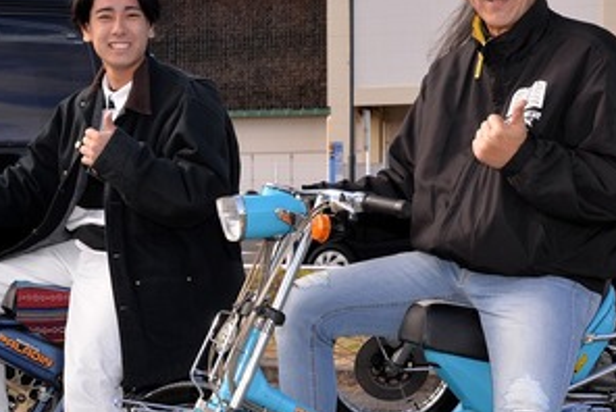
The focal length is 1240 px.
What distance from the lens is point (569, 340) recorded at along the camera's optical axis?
3474mm

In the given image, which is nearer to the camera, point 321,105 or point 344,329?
point 344,329

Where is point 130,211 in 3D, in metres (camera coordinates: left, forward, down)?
(0.57, 3.98, 0.02)

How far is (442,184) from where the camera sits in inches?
147

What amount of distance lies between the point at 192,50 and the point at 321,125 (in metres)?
6.04

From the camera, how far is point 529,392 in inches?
132

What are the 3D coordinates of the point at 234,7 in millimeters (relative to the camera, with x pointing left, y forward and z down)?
(2940, 49508, -7850)

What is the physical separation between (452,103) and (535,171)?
0.54m

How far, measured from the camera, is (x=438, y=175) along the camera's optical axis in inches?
148

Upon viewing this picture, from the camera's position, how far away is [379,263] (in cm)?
384

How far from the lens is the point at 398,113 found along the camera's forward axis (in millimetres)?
45068

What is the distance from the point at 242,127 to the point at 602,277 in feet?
155

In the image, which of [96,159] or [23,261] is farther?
[23,261]

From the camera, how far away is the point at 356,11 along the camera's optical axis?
137ft

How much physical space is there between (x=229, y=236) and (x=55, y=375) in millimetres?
1407

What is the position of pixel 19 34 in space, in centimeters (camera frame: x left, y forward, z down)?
(134, 574, -80)

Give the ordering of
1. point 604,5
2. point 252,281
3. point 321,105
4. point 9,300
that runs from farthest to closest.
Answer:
point 321,105, point 604,5, point 9,300, point 252,281

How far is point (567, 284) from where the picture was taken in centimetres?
352

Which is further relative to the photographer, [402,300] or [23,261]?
[23,261]

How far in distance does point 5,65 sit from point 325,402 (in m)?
2.80

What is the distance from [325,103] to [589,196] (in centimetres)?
4559

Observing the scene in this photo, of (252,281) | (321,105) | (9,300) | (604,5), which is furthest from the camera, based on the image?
(321,105)

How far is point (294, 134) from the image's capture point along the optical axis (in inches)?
1942
